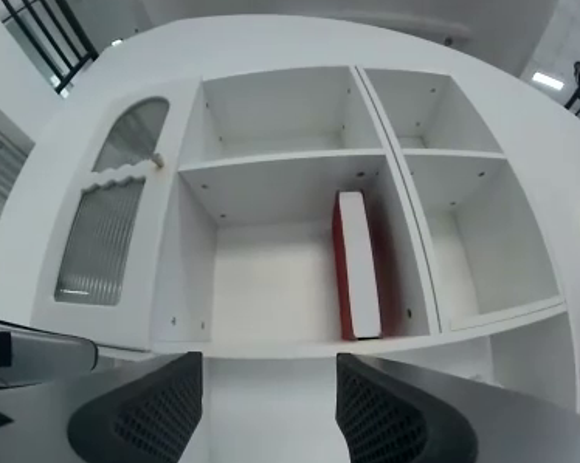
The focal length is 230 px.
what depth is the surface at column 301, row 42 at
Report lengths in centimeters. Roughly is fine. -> 106
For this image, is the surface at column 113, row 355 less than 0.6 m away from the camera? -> yes
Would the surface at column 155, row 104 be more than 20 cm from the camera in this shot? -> yes
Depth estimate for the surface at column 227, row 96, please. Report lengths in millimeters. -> 590
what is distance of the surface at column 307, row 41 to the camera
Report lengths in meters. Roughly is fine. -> 1.06
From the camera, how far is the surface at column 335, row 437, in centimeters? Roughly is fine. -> 40
